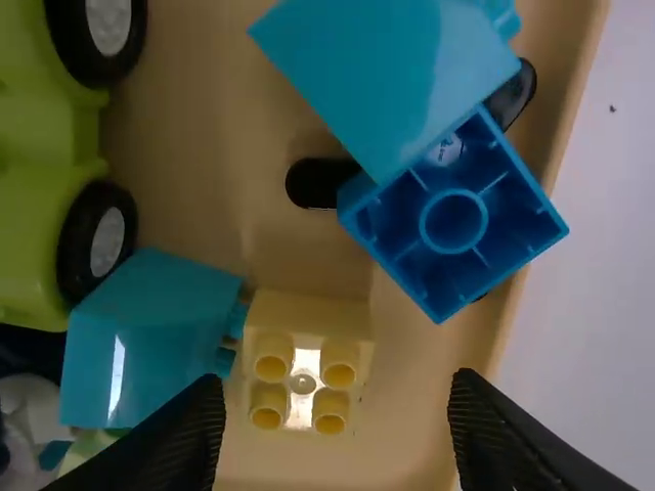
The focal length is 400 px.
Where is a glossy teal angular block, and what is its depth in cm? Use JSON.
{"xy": [147, 338], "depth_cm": 8.7}
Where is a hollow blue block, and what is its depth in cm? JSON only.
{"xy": [455, 220], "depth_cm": 8.1}
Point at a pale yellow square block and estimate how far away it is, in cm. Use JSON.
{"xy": [308, 357], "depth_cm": 9.7}
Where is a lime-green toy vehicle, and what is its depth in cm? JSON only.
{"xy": [45, 174], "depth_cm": 8.0}
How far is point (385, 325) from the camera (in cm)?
11.9
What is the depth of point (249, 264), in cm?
11.1
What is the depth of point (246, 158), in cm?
10.0
